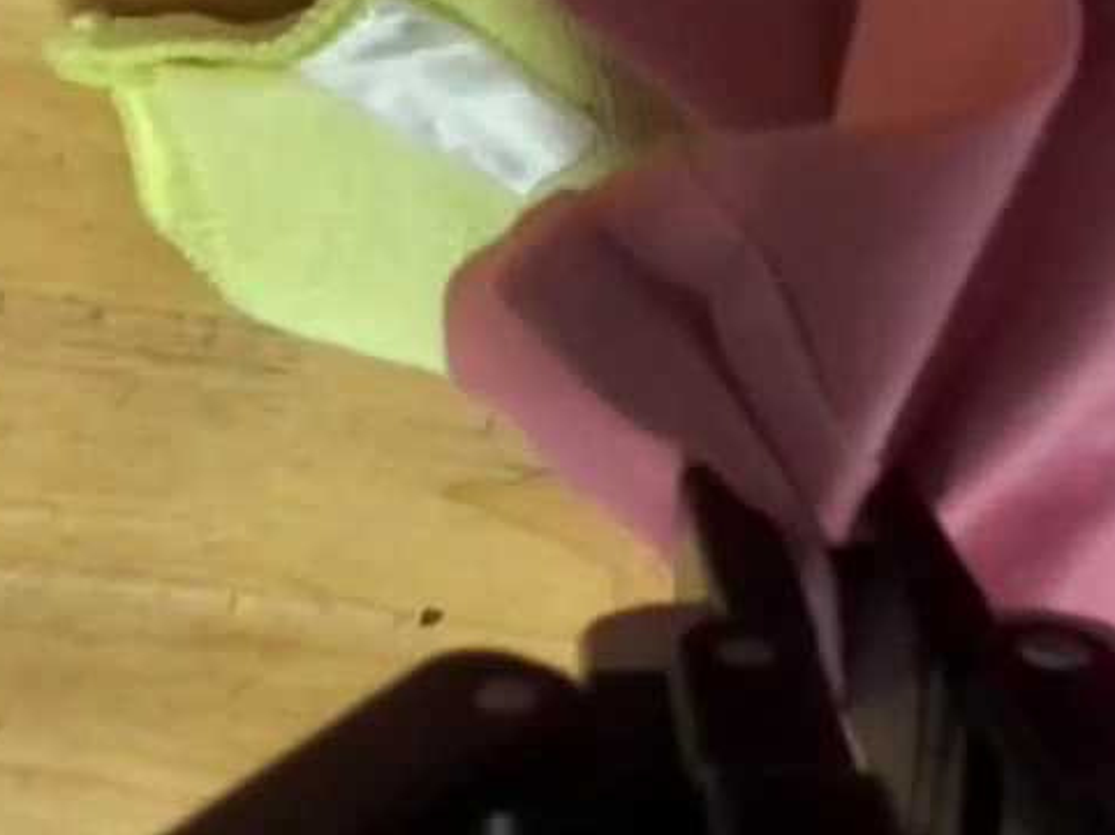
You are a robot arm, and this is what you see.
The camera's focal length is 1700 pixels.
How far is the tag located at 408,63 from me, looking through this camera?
approximately 25.0 cm
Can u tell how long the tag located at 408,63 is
approximately 3.9 cm
